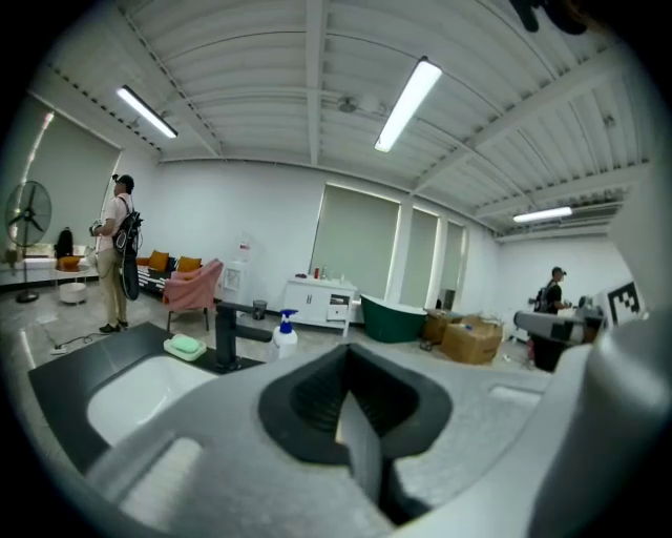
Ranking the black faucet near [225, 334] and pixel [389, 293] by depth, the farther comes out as pixel [389, 293].
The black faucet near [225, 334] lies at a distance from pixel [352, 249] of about 2.61 m.
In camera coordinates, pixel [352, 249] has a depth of 2.85 m.
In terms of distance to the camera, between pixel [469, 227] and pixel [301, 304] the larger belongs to pixel [469, 227].
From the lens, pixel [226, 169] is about 2.32 m away.
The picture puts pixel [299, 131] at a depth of 1.84 m.
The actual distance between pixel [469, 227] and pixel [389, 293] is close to 2.64 m.
